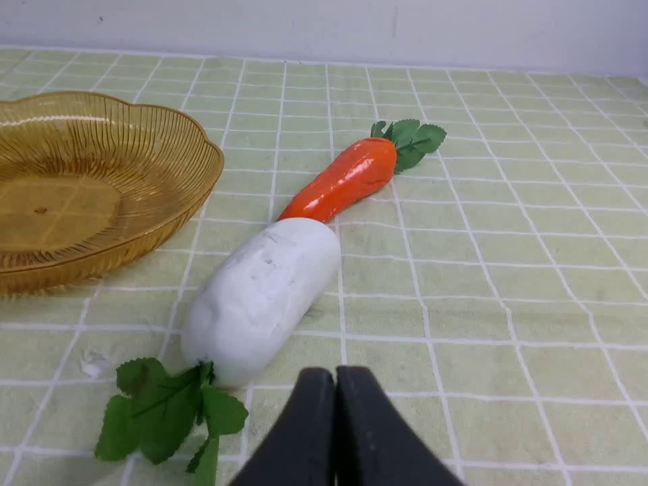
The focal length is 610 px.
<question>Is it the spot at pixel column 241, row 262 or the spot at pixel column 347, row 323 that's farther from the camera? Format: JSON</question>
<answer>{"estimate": "spot at pixel column 347, row 323"}</answer>
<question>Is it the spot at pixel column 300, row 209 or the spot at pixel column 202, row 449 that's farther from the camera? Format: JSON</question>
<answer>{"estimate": "spot at pixel column 300, row 209"}</answer>
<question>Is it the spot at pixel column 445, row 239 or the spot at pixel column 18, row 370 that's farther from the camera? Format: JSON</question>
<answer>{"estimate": "spot at pixel column 445, row 239"}</answer>
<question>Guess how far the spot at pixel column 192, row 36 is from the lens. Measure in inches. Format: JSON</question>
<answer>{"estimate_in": 28.9}</answer>
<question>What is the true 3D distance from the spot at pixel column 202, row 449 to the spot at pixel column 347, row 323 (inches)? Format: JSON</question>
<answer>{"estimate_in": 4.4}</answer>
